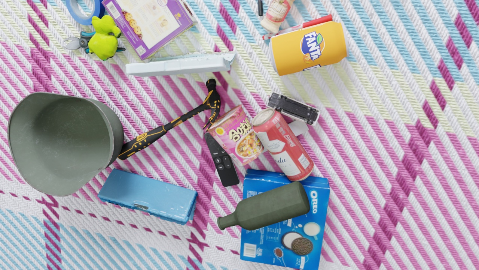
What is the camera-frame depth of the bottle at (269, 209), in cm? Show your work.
Edges: (217, 225), (307, 195)
Actual size across the view ≈ 20.9 cm
Size in pixels = √((307 - 217)² + (225 - 195)²) = 95 px
Focal length ≈ 340 px
Depth = focal length × actual size / size in pixels = 340 × 20.9 / 95 = 74.8 cm
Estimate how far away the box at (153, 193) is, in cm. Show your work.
Edges: (104, 183), (194, 209)
Actual size across the view ≈ 24.3 cm
Size in pixels = √((194 - 104)² + (209 - 183)²) = 94 px
Depth = focal length × actual size / size in pixels = 340 × 24.3 / 94 = 87.9 cm
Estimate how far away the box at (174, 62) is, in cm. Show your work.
Edges: (125, 68), (233, 60)
Actual size across the view ≈ 22.0 cm
Size in pixels = √((233 - 125)² + (68 - 60)²) = 108 px
Depth = focal length × actual size / size in pixels = 340 × 22.0 / 108 = 69.3 cm
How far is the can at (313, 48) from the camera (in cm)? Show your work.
Edges: (271, 58), (346, 40)
Actual size across the view ≈ 15.0 cm
Size in pixels = √((346 - 271)² + (58 - 40)²) = 77 px
Depth = focal length × actual size / size in pixels = 340 × 15.0 / 77 = 66.2 cm
